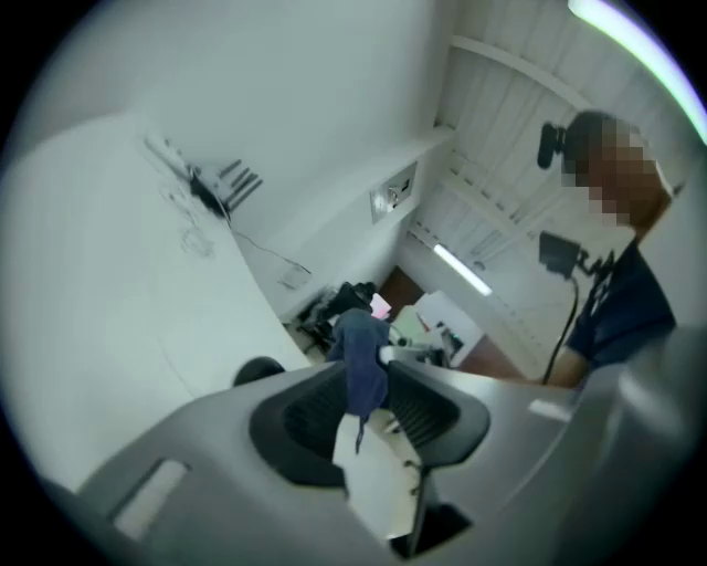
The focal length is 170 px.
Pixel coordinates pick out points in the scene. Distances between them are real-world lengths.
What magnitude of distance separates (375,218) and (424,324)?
1060 millimetres

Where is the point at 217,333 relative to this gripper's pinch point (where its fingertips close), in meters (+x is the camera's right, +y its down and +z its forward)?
(-0.244, 0.035, 0.107)

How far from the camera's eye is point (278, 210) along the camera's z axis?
989 millimetres

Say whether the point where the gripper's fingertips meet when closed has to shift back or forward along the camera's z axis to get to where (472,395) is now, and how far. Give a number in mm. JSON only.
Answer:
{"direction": "back", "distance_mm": 55}

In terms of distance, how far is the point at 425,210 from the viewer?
2.736 meters

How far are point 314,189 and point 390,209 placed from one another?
2.786ft

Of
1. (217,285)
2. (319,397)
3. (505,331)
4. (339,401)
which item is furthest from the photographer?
(505,331)

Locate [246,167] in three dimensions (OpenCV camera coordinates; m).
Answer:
(-0.581, -0.577, 0.657)

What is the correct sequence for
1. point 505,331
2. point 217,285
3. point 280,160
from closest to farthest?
point 217,285 → point 280,160 → point 505,331

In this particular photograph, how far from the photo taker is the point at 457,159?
1.523m

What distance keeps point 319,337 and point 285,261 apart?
4.606ft

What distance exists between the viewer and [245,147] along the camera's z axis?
0.579 meters

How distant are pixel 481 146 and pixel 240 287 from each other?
2.207 meters

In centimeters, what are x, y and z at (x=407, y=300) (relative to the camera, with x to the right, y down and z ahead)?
(128.7, 55.9, 444.8)

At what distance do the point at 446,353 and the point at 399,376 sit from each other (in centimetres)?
16.2

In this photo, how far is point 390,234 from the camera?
2.721 metres

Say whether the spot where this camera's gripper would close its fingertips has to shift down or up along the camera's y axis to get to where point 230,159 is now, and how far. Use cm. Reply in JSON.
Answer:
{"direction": "up", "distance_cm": 63.0}

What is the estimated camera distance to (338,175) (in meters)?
1.103

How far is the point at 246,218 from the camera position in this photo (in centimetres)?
85.8

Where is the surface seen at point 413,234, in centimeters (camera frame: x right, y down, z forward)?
(114.2, -96.2, 339.4)

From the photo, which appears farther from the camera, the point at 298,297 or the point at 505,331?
the point at 505,331

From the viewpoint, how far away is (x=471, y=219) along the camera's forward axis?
2052mm

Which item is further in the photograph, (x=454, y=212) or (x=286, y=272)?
(x=454, y=212)

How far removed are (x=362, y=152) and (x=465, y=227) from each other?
200.8cm

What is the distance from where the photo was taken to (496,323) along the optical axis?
297.0cm

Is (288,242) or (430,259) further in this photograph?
(430,259)

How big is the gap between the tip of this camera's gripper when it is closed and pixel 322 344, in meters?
2.287
